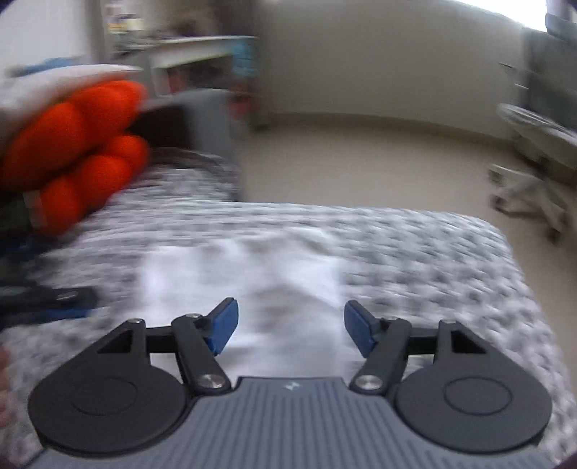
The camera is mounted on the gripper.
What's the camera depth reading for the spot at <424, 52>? ~129 centimeters
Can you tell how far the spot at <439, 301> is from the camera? ~20 centimeters
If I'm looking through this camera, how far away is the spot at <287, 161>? ~142 centimeters
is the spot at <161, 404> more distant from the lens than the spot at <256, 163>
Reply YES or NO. NO
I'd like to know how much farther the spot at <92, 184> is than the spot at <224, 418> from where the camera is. ~33 centimeters
